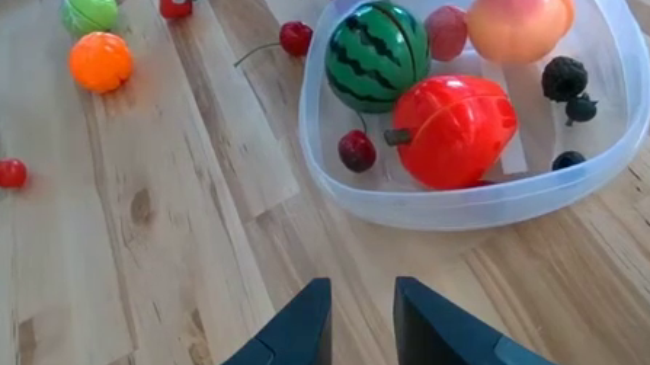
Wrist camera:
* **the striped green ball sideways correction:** 2 centimeters right
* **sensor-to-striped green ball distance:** 27 centimeters
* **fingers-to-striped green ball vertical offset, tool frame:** 5 centimeters up
